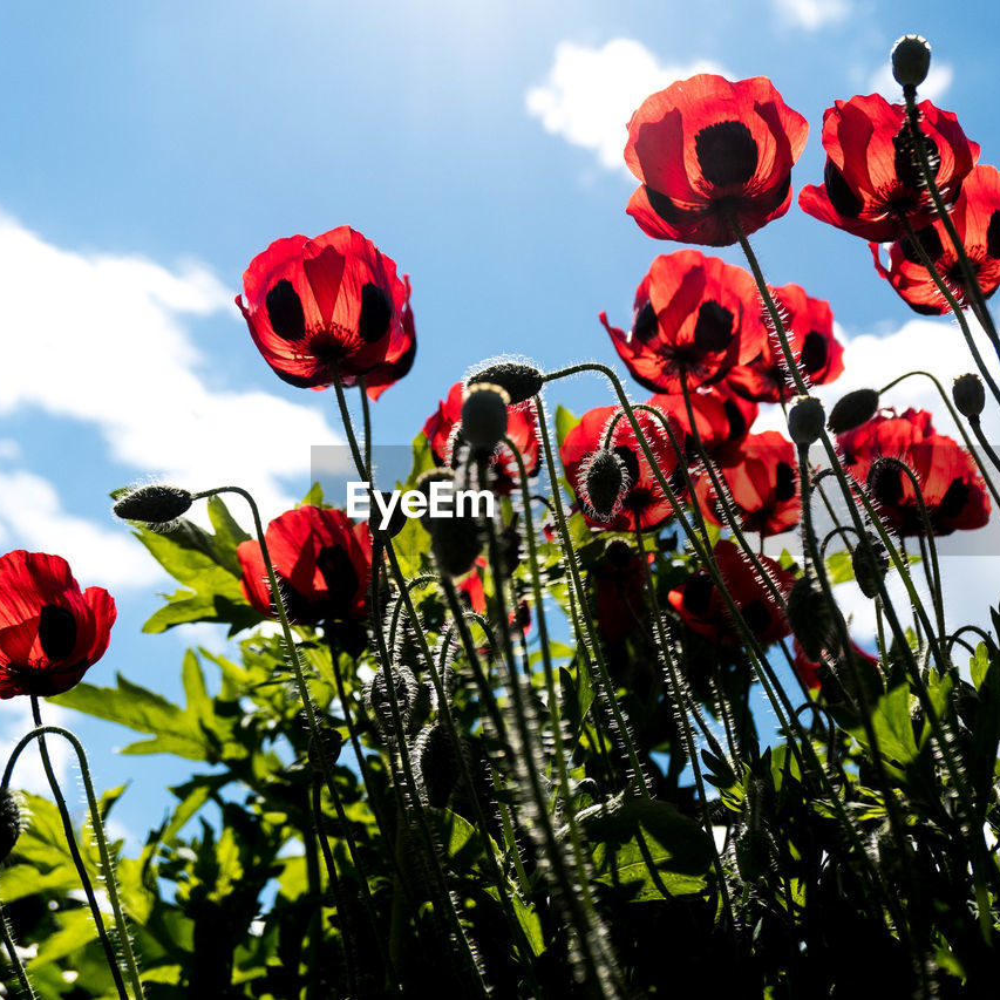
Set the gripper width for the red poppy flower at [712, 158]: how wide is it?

7.1 cm

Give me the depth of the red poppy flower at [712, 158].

47.4 cm

